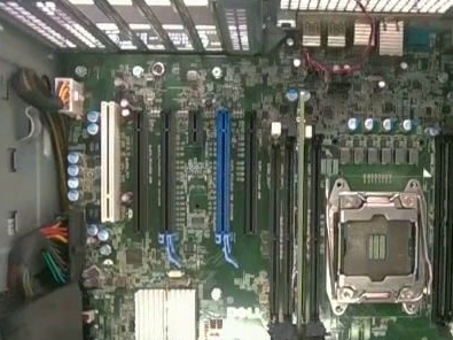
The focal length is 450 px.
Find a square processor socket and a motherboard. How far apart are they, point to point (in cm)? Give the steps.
Square processor socket: at (377, 264), depth: about 34.1 cm
Motherboard: at (255, 191), depth: about 33.7 cm
Gap across the image: about 10.8 cm
Depth gap = 34.1 - 33.7 = 0.4 cm
Distance = sqrt(gap across the image^2 + depth gap^2) = sqrt(10.8^2 + 0.4^2) = 10.8 cm
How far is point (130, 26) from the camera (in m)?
0.279
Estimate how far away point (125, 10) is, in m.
0.253
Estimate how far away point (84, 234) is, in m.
0.329
